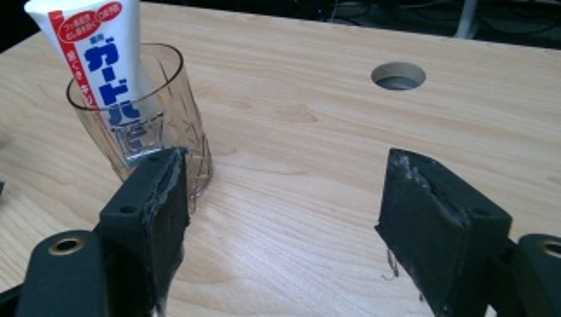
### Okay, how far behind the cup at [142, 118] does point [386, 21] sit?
My estimate is 60.2 in.

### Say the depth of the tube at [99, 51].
Depth: 7.9 in.

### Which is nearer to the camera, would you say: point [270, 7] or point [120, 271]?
That would be point [120, 271].

